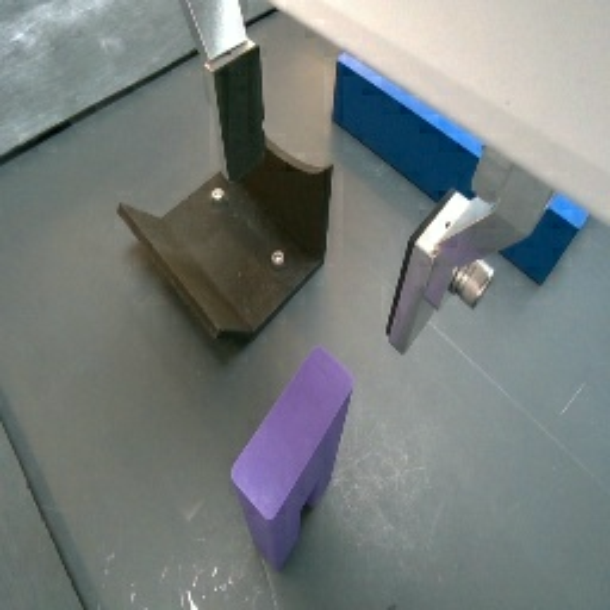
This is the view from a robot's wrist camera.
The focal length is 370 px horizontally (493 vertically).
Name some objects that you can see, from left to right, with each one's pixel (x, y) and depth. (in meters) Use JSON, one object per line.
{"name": "black metal bracket", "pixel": [237, 251], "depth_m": 0.299}
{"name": "purple block", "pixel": [287, 465], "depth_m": 0.148}
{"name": "blue rectangular block", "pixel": [434, 153], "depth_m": 0.316}

